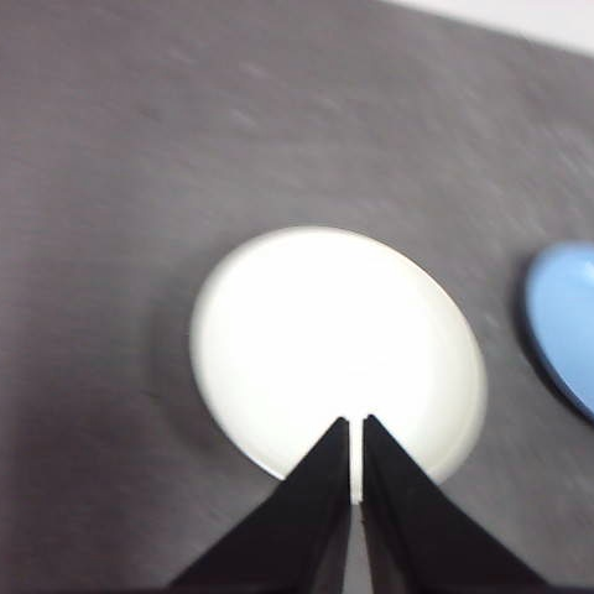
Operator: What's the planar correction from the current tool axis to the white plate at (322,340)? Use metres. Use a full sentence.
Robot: Aligning the claw with the white plate at (322,340) in the gripper frame takes 0.026 metres left and 0.099 metres down.
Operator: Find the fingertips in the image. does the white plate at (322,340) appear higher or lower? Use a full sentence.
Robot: The white plate at (322,340) is higher in the image.
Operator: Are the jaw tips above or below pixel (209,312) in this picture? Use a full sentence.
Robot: The jaw tips appear below pixel (209,312) in the picture.
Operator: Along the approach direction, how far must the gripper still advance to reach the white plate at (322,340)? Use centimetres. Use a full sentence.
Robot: The along-axis distance from the fingertips to the white plate at (322,340) works out to 26.1 centimetres.
